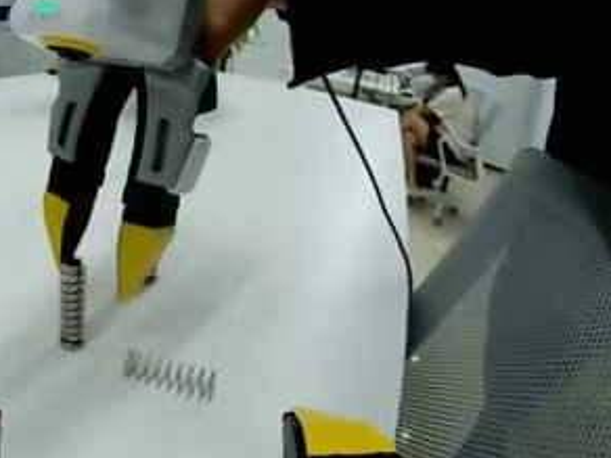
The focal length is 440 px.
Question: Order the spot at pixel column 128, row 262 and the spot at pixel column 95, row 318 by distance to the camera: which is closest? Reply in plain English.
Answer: The nearer one is the spot at pixel column 128, row 262.

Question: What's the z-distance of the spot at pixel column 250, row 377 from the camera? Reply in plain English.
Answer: Its depth is about 255 mm.

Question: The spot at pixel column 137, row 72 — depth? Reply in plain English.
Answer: Estimated at 210 mm.

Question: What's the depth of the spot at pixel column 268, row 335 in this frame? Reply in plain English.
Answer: Roughly 297 mm.

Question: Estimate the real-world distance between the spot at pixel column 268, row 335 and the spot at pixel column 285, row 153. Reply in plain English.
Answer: Just about 513 mm.

